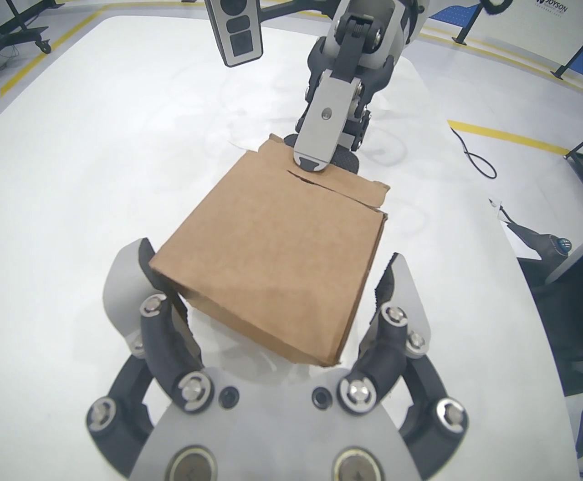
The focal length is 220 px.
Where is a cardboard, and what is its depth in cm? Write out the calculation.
Pixel: (274, 254)
Opposite edges: (194, 209), (364, 284)
Apparent size = √((364 - 194)² + (284 - 209)²) = 186 px
Real size ≈ 8.5 cm
Distance from the camera = focal length × real size / apparent size = 220 × 8.5 / 186 = 10.1 cm
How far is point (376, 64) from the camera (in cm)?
11.6
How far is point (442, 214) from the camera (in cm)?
22.9
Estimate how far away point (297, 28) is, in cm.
179.7
